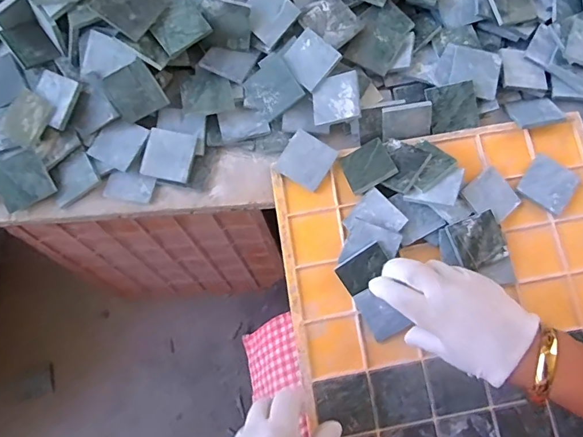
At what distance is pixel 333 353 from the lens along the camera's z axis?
16.98 inches

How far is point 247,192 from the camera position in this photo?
48.2 centimetres

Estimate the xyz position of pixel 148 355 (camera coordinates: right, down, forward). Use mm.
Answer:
(-271, 267, 957)

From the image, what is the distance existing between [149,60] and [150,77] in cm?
1.6

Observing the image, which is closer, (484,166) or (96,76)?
(484,166)

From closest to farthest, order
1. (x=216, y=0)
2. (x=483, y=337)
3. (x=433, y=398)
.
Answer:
1. (x=483, y=337)
2. (x=433, y=398)
3. (x=216, y=0)

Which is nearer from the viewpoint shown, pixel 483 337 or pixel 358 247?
pixel 483 337

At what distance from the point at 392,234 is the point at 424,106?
0.433 feet

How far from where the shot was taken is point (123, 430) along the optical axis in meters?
0.88

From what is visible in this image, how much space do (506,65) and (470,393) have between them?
1.091 feet

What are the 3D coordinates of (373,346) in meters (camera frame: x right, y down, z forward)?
(0.078, 0.120, 0.425)

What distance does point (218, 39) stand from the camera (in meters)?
0.48

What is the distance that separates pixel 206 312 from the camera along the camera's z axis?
95.6 centimetres

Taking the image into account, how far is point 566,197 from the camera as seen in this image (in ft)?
1.37

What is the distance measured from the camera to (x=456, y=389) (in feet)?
1.32

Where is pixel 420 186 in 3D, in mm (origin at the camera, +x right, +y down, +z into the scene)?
(123, -31, 419)

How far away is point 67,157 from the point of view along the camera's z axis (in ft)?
1.67

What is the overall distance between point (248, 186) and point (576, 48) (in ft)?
1.21

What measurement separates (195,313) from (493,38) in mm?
744

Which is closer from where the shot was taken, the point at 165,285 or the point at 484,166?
the point at 484,166

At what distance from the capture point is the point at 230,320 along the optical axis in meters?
0.94

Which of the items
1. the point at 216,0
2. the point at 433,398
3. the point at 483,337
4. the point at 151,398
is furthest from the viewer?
the point at 151,398

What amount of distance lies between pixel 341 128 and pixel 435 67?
11.7cm
